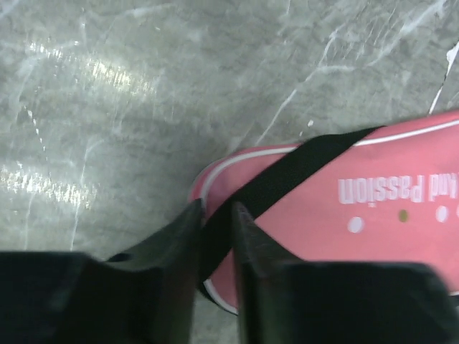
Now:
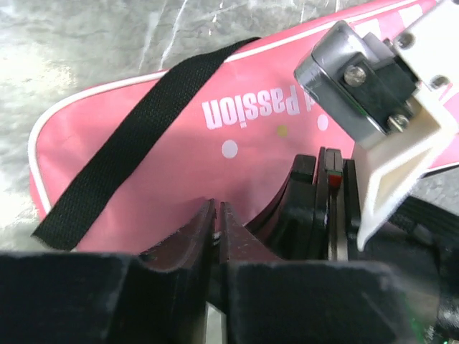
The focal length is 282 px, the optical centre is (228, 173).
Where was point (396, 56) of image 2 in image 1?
moved
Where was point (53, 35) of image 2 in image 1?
[145, 151]
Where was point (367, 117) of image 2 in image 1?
out of view
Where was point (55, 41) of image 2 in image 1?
[145, 157]
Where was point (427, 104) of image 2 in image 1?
out of view
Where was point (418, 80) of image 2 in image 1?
out of view
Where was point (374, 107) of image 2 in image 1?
out of view
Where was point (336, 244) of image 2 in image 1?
moved
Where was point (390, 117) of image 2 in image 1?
out of view
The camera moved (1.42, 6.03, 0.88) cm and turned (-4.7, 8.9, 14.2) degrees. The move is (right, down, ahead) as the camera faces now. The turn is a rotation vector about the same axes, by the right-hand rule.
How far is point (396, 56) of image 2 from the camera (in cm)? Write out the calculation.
Same point in image 1: it moved, so can't triangulate
Depth by eye: about 8.1 cm
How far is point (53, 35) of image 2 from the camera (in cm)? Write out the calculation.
Same point in image 1: (145, 151)
Lens distortion: small
Without the rotation = (145, 151) rotated by (4.7, -8.9, -14.2) degrees = (88, 154)
Shift in y = 154 - 35 = 119 px
Pixels from centre = 154 - 173 = -19 px
Depth = (focal length * move down - pixels from centre * move ahead) / shift = (282 * 6.03 - (-19) * 0.88) / 119 = (1700.46 - (-16.72)) / 119 = 1717.18 / 119 = 14.4 cm
